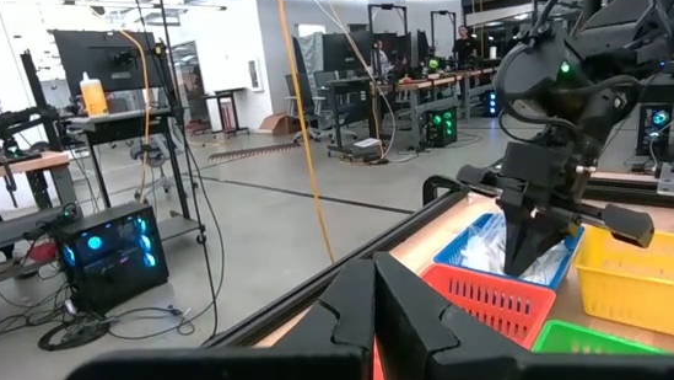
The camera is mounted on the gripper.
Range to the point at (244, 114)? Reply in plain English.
Estimated at 6.28 m.
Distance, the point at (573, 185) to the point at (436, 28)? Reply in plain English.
5.95 m
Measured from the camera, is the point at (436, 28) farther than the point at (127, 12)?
yes
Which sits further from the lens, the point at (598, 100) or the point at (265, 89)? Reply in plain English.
The point at (265, 89) is deeper.
